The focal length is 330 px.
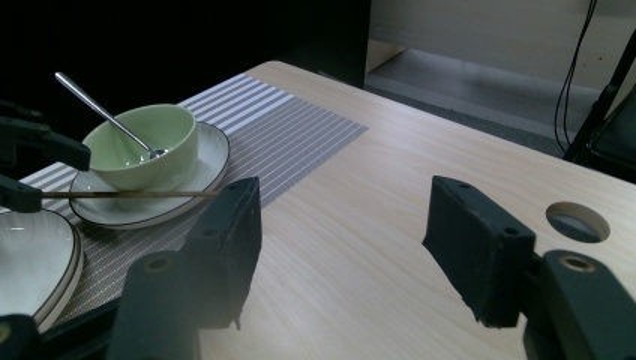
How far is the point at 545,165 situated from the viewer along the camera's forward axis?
0.36 metres

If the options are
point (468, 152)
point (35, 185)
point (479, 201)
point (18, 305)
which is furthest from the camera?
point (35, 185)

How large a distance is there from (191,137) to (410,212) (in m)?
0.24

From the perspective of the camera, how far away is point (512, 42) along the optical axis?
129.3 centimetres

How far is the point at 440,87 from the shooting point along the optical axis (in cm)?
177.6

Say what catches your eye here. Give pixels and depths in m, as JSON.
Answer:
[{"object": "bowl", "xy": [150, 143], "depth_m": 0.403}]

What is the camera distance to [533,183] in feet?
1.12

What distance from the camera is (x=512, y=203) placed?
1.070 ft

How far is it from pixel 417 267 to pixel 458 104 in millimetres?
1562

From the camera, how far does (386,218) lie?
328 millimetres

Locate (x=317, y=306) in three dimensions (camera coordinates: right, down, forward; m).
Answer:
(0.001, 0.105, 0.268)

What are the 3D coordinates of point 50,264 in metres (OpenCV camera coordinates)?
(-0.255, 0.081, 0.309)

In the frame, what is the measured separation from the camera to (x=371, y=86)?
186.1 centimetres

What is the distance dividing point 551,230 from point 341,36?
4.256ft

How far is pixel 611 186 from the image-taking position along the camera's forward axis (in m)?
0.33

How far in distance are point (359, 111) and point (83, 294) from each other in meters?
0.39

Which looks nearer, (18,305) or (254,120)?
(18,305)

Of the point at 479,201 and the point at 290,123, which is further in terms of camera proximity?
the point at 290,123
